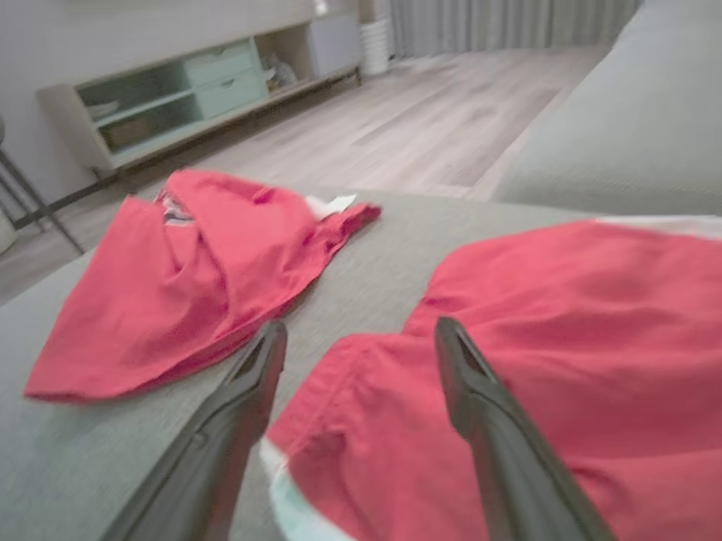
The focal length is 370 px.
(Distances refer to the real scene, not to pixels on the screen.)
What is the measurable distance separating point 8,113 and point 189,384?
6.799 ft

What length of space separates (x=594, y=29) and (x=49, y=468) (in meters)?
3.73

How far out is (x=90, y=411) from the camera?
21.9 cm

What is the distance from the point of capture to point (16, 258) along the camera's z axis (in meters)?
1.52

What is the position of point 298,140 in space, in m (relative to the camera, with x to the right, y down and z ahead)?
(-0.330, -0.690, 2.026)

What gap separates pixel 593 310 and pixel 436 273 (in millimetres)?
80

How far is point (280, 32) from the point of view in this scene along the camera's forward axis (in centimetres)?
248.9

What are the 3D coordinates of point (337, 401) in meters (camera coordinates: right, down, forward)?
(-0.009, 0.050, 0.137)

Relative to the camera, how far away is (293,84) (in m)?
2.48

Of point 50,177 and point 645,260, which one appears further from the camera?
point 50,177

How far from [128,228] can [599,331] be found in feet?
1.08

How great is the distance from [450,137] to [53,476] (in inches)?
66.93

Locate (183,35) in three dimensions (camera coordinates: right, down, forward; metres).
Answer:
(-0.974, -1.292, 2.095)

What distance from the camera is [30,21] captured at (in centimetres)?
155.8

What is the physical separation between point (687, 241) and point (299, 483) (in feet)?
0.87

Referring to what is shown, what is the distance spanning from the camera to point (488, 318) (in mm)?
163

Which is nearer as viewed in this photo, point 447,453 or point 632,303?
point 447,453

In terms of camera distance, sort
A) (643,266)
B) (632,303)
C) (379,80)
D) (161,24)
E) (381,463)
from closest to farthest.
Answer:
(381,463)
(632,303)
(643,266)
(161,24)
(379,80)

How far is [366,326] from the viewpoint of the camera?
22.6 centimetres

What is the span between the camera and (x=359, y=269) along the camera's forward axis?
28.2 cm

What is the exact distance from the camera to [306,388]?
0.475 feet

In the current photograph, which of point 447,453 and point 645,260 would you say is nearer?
point 447,453

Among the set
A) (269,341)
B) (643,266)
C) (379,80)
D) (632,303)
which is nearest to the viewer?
(269,341)
